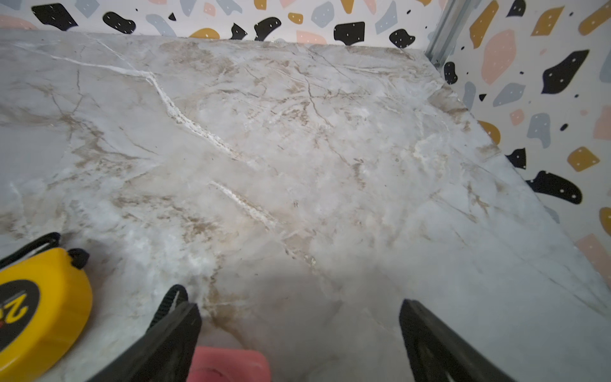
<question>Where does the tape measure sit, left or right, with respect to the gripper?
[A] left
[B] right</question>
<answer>A</answer>
